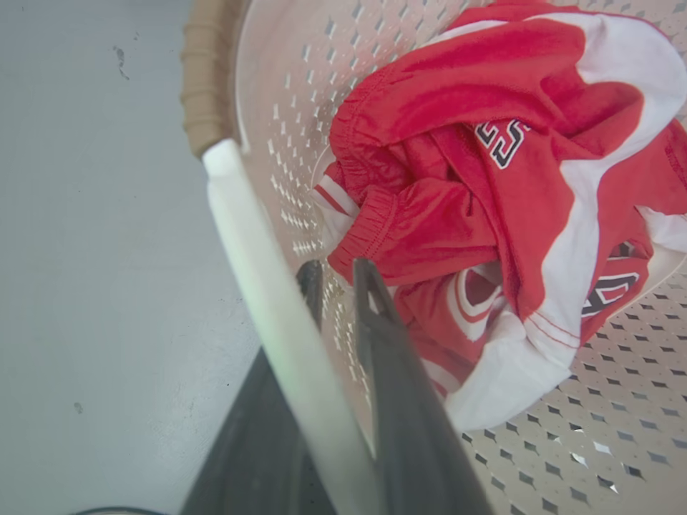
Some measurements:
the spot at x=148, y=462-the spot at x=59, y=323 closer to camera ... the spot at x=148, y=462
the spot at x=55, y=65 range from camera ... 39.1cm
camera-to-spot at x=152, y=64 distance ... 39.7cm
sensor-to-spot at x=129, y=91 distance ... 39.9cm
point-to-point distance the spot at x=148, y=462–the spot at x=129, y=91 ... 40.7cm
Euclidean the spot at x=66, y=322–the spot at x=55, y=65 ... 30.5cm
